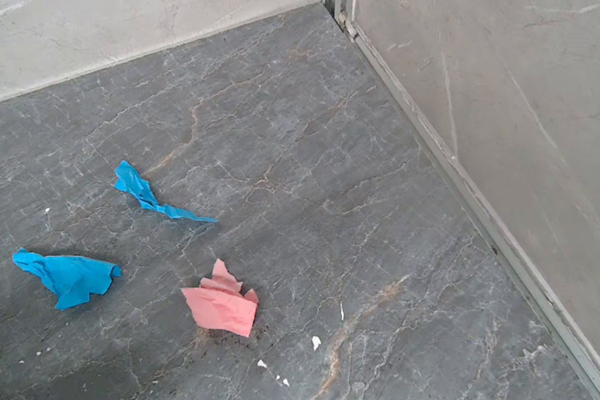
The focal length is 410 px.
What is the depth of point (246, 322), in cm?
33.5
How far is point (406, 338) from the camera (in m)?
0.347
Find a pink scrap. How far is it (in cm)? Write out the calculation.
Location: (221, 308)
Opposite edges: (200, 283), (250, 330)
Size in pixels = √((250 - 200)² + (330 - 283)²) = 69 px
True size ≈ 5.7 cm
Distance = focal length · true size / size in pixels = 410 · 5.7 / 69 = 33.9 cm
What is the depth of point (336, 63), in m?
0.495
